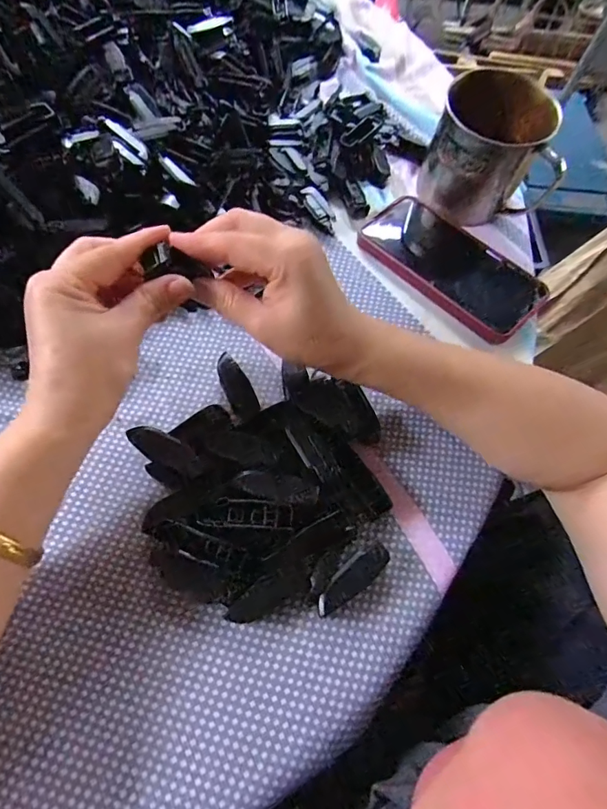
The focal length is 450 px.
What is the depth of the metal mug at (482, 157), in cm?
39.6
